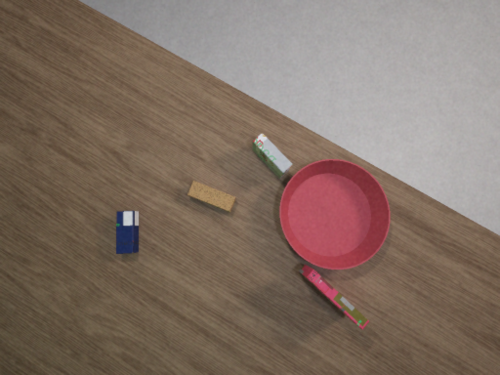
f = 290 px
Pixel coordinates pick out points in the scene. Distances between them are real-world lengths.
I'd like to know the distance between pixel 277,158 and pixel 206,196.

11.2 cm

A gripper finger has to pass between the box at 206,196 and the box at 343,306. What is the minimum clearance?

12.6 cm

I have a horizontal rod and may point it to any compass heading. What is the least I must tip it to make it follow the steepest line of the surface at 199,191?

1°

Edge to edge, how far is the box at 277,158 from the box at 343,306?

12.6 cm

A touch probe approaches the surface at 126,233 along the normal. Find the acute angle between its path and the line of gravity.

0°

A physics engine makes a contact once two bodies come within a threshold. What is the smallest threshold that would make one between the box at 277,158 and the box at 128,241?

18.8 cm

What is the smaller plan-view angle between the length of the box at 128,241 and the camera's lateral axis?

87°

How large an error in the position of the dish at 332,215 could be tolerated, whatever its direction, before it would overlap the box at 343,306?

0.5 cm

